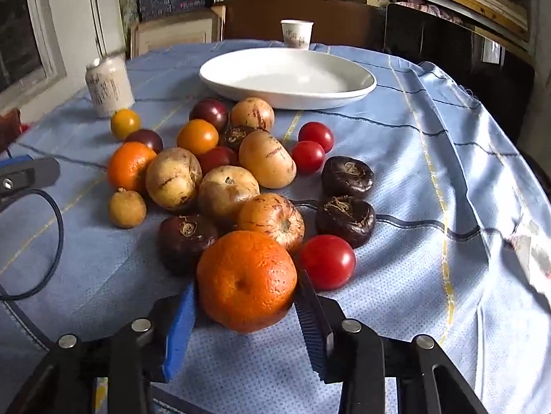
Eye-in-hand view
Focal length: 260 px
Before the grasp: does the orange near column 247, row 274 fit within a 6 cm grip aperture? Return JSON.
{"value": true}

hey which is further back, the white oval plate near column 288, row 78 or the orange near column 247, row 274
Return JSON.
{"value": "white oval plate"}

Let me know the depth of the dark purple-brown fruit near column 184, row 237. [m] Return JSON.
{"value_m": 0.146}

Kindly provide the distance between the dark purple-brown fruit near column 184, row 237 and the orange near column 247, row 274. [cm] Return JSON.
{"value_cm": 5.9}

